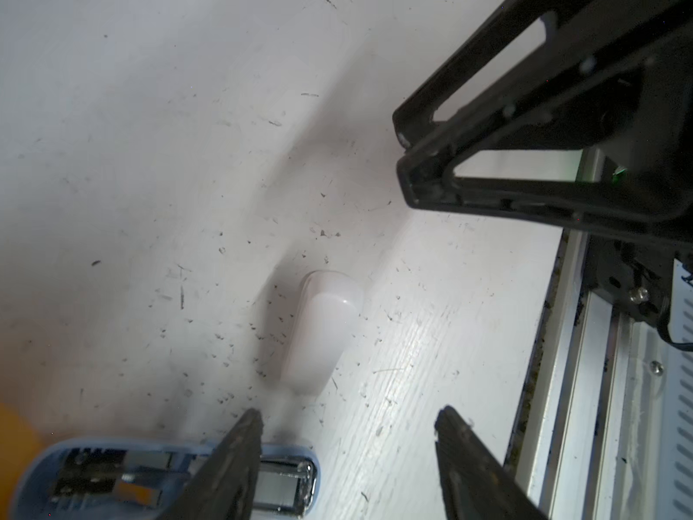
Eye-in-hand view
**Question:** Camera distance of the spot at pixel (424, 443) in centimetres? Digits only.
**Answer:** 16.9

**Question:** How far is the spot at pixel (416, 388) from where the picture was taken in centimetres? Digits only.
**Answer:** 17.6

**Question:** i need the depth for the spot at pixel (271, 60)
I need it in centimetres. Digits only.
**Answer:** 21.3

